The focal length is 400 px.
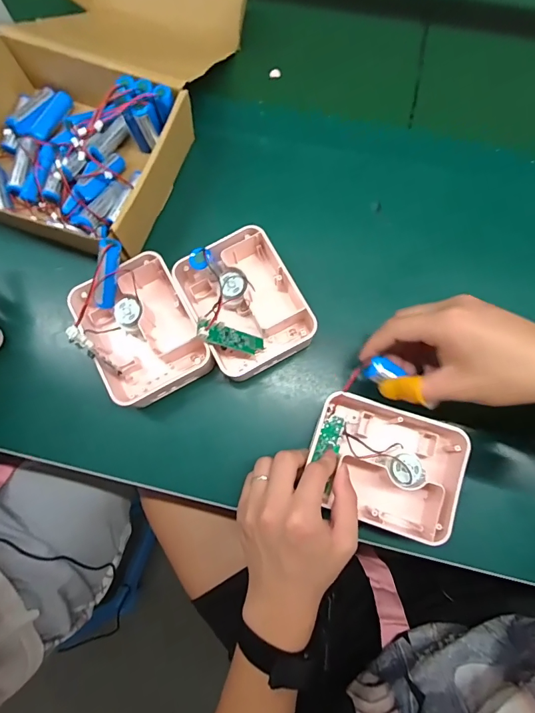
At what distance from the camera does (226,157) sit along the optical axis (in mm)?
454

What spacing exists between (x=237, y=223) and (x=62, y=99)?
0.803 ft

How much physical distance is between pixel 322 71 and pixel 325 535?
0.518 metres

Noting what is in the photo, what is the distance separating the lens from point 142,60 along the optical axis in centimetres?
57.6

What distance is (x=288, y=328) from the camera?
0.405 m

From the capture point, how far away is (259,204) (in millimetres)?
451

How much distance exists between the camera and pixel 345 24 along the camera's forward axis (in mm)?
507

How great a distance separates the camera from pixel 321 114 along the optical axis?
18.51 inches

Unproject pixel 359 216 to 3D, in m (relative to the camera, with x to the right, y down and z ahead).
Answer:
(0.101, -0.153, 0.437)

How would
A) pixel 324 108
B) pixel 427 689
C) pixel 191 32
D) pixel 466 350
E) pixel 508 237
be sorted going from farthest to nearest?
1. pixel 191 32
2. pixel 324 108
3. pixel 508 237
4. pixel 427 689
5. pixel 466 350

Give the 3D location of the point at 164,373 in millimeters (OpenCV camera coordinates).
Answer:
(-103, 17, 401)

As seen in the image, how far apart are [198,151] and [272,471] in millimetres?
357

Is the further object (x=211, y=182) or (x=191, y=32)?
(x=191, y=32)

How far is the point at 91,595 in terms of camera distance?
0.600 meters

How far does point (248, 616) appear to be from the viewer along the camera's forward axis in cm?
32.4

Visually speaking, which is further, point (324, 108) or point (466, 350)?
point (324, 108)

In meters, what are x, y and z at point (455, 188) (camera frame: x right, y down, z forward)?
(0.210, -0.187, 0.446)

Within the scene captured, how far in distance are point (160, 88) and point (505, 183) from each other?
377 mm

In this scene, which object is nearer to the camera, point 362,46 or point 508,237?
point 508,237

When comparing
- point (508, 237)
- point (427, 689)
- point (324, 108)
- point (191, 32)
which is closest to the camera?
point (427, 689)

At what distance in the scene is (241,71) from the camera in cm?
48.8

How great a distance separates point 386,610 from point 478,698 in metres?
0.114

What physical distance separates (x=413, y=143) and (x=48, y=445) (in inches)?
21.56
